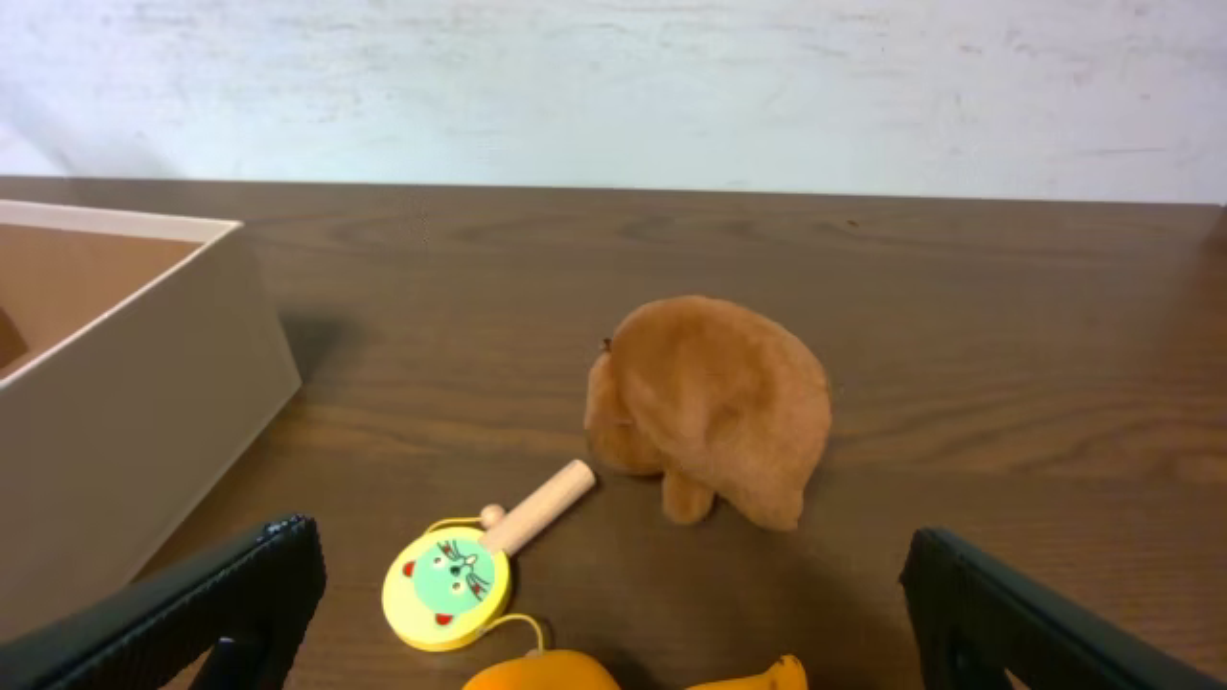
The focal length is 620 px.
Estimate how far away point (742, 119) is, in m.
0.553
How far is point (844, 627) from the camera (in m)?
0.238
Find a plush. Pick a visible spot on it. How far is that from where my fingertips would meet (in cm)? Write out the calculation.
Where the fingertips would meet: at (606, 570), depth ~ 9.5 cm
Plush: at (710, 401), depth ~ 24.5 cm
Forward = object depth - fingertip depth = 24.5 - 9.5 = 15.0 cm
Right of the fingertips ~ 4.1 cm
Down from the fingertips ~ -1.2 cm
Distance = sqrt(forward**2 + right**2 + down**2) = sqrt(15.0**2 + 4.1**2 + (-1.2)**2) = 15.6 cm
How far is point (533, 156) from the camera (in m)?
0.580
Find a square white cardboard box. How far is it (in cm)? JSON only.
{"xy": [150, 374], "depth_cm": 25.1}
